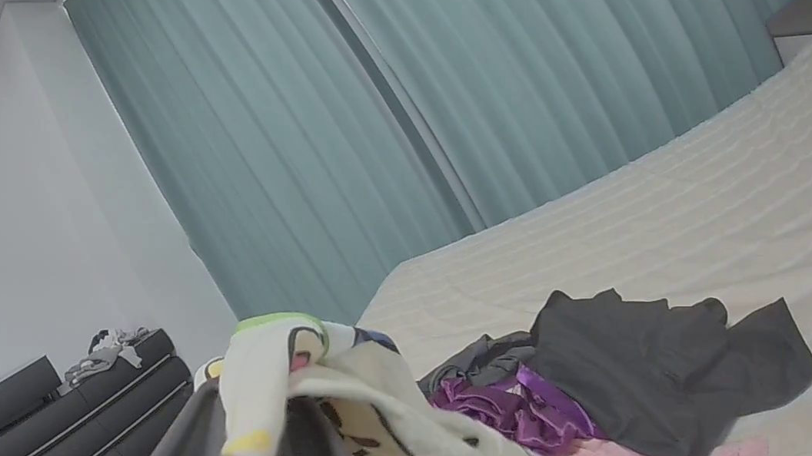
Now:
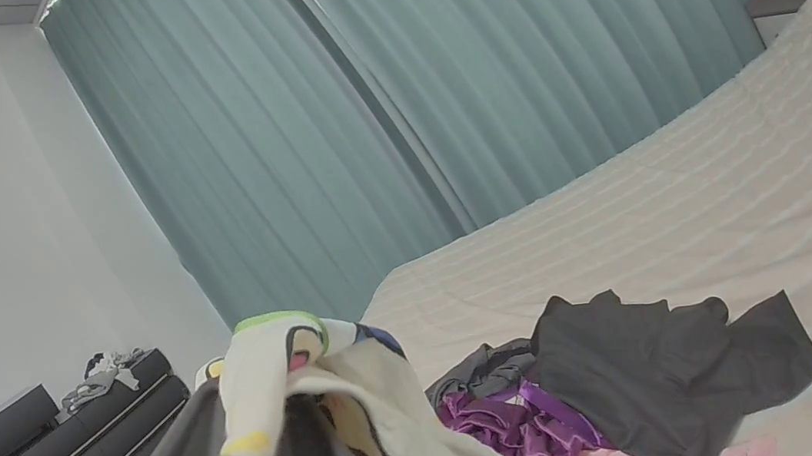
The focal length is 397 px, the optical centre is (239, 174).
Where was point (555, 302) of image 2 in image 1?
[557, 295]
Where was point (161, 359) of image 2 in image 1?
[165, 339]
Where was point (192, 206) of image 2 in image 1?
[205, 191]
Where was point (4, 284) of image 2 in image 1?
[16, 257]
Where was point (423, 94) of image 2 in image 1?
[441, 91]
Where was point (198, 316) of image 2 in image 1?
[206, 301]
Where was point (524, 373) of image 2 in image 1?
[523, 362]
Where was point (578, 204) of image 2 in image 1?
[587, 208]
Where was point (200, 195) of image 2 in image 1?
[213, 180]
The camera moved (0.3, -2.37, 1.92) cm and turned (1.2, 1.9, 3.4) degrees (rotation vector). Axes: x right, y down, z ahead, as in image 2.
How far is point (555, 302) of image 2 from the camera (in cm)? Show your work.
Match in image 1: (557, 295)
Lens distortion: too large to triangulate
Depth by eye ≈ 47.9 cm
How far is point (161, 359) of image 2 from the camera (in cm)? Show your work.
Match in image 1: (165, 339)
Lens distortion: too large to triangulate
Depth by eye ≈ 208.8 cm
